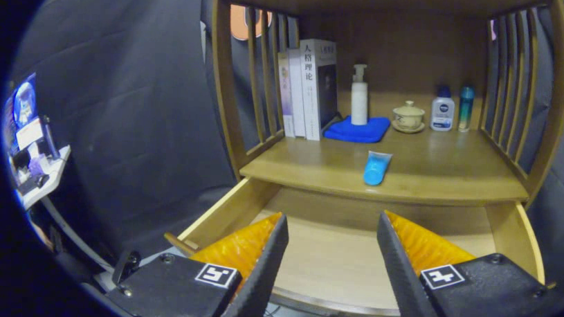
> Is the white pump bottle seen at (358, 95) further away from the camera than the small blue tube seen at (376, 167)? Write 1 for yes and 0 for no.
1
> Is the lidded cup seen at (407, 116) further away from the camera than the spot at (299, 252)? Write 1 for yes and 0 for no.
1
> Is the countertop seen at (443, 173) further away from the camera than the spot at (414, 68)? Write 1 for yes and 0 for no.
0
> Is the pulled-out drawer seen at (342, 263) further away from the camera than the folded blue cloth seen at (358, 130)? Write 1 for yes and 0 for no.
0
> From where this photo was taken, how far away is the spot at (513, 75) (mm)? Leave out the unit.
215
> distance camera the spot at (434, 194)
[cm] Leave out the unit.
27.2
